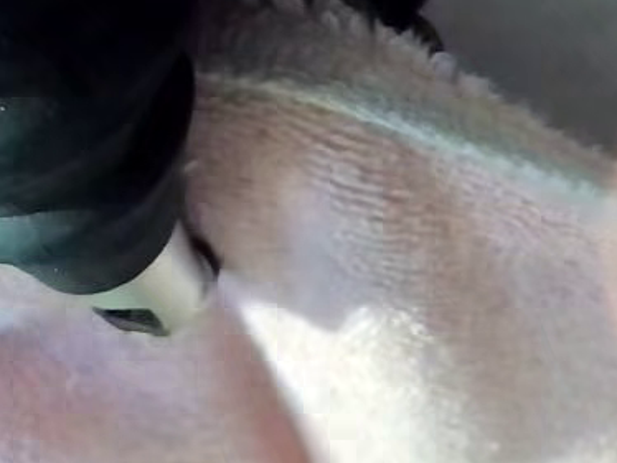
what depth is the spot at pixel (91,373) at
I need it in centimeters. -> Approx. 10.8 cm.
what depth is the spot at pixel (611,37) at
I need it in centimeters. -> Approx. 11.7 cm.
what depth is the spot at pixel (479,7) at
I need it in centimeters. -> Approx. 10.6 cm.
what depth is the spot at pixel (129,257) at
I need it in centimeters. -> Approx. 6.7 cm.
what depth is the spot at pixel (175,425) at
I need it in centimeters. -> Approx. 12.0 cm.
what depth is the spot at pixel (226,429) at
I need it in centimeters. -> Approx. 12.4 cm.
